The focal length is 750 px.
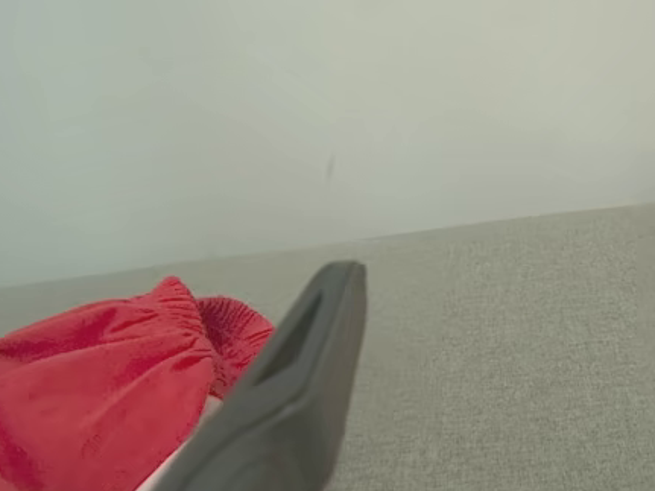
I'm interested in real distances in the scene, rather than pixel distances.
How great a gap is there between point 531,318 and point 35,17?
0.467 m

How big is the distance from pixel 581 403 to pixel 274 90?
1.325 ft

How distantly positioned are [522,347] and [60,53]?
46.3 cm

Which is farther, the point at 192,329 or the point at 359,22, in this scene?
the point at 359,22

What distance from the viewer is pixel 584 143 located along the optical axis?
57.0 centimetres

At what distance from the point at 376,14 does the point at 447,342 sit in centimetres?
31.7

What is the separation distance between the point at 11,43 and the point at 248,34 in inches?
7.10

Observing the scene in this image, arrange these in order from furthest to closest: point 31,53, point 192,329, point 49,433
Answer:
point 31,53 > point 192,329 > point 49,433

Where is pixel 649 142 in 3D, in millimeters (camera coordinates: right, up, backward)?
(256, 86, -557)

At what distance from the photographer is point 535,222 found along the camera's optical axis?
0.441 m

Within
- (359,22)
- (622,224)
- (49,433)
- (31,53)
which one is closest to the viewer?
(49,433)

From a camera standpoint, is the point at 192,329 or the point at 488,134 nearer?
the point at 192,329

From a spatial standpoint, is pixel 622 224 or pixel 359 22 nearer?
pixel 622 224

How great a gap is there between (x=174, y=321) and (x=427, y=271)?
0.533 feet

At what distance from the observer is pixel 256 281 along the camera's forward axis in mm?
460

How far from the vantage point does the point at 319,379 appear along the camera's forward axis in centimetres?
9.0

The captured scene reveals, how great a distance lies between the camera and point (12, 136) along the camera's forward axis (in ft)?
2.215

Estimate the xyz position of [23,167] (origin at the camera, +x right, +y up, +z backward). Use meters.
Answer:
(-0.237, 0.063, -0.686)

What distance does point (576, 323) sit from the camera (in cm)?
32.6

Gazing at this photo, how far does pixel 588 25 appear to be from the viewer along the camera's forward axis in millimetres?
534

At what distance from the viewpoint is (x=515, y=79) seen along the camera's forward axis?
0.563 metres

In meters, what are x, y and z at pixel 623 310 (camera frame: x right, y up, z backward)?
(0.136, -0.030, -0.325)

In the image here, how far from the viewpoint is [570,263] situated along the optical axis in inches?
14.91
